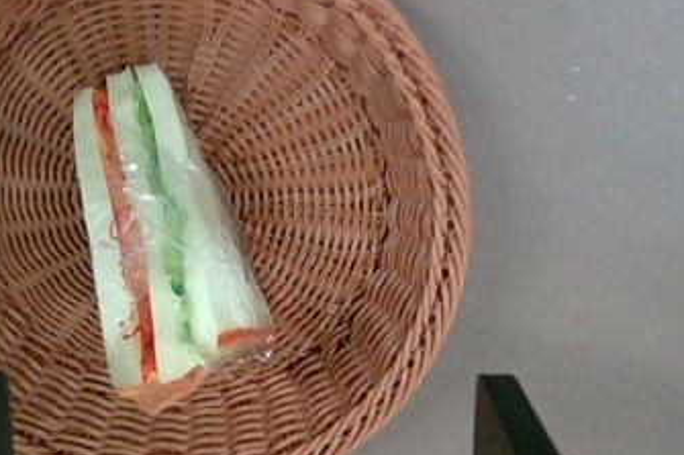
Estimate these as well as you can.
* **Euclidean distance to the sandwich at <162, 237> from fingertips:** 16.4 centimeters
